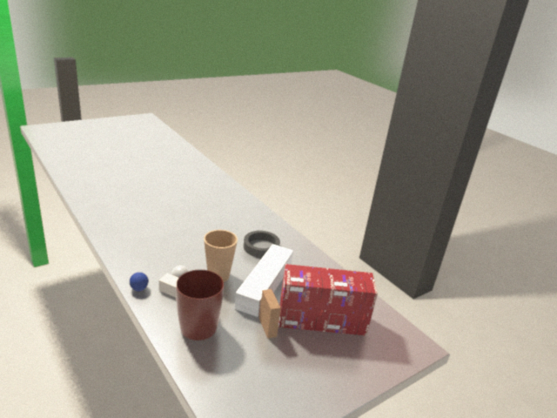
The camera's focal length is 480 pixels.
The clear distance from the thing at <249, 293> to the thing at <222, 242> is 53 millimeters.
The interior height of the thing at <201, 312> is 113 millimeters.
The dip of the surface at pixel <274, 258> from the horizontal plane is 0 degrees.
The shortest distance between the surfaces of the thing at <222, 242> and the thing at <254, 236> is 93 millimeters.
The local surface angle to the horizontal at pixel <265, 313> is 90 degrees.
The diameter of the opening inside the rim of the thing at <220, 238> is 72 millimeters.
